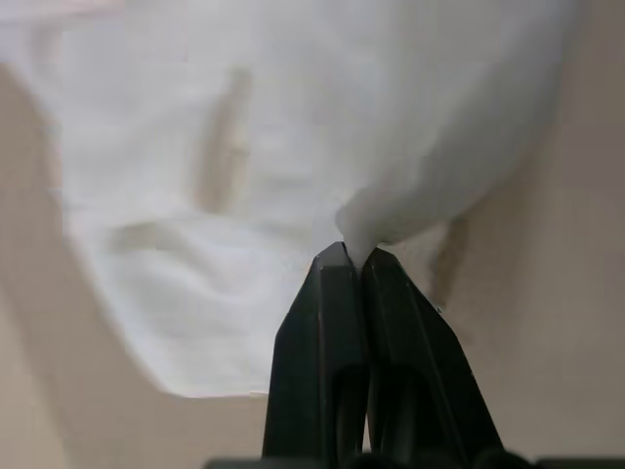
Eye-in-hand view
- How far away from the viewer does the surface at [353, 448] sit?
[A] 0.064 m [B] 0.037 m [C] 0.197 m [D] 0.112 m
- [A]
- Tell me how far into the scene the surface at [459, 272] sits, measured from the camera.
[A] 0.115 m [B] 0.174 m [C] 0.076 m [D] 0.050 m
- [A]
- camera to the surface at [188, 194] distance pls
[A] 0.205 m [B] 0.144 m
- [B]
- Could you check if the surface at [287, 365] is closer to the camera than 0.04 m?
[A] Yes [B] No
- [B]
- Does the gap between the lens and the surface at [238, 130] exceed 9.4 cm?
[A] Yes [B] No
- [A]
